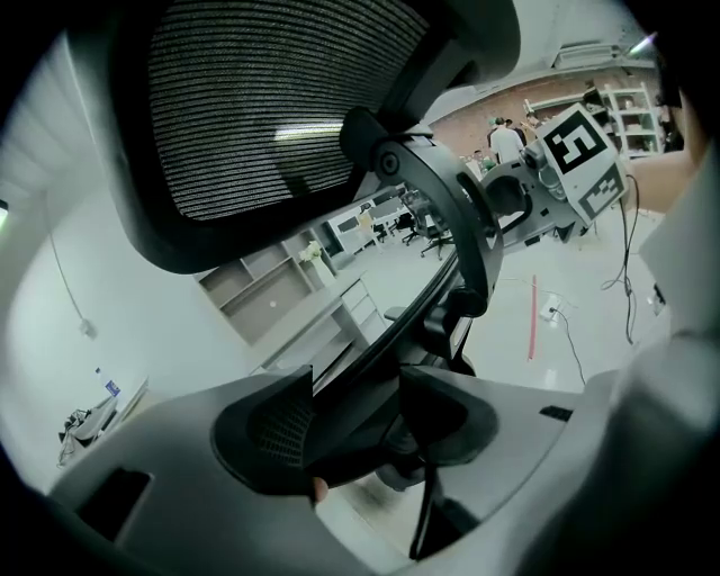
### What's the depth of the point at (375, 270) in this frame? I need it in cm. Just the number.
302.2

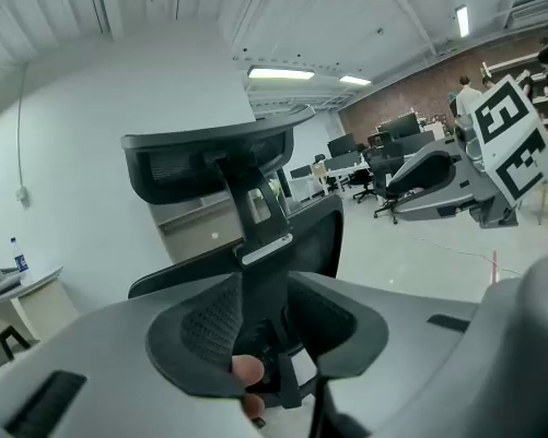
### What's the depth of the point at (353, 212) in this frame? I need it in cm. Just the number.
273.6

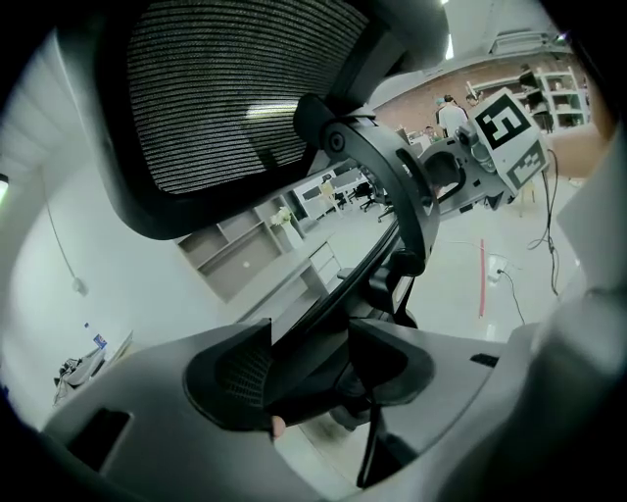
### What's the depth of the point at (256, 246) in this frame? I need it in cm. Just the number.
120.8

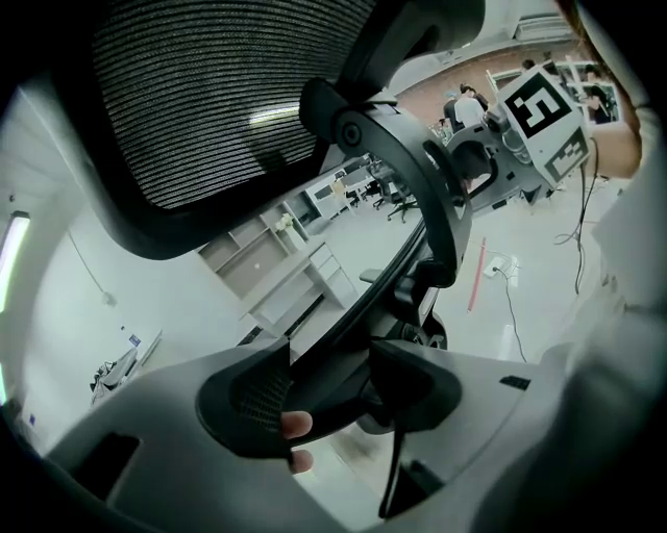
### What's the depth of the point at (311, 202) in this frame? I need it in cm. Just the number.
472.3

